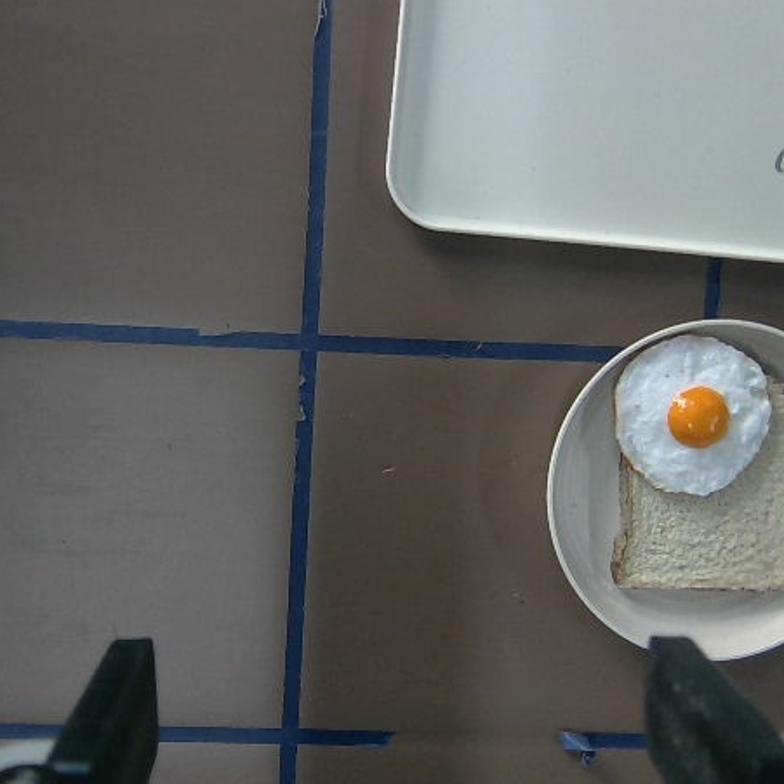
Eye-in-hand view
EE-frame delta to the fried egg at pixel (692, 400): 7.4 inches to the right, 0.3 inches up and 11.6 inches forward
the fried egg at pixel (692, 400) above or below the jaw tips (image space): above
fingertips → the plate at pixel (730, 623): 15.9 inches
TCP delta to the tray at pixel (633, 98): 6.3 inches to the right, 7.1 inches up and 13.2 inches forward
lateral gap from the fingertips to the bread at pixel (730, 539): 8.6 inches to the right
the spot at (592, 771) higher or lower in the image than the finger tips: lower
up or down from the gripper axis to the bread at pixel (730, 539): down
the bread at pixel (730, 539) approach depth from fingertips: 12.0 inches
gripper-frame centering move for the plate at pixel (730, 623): 8.8 inches to the right and 5.1 inches down
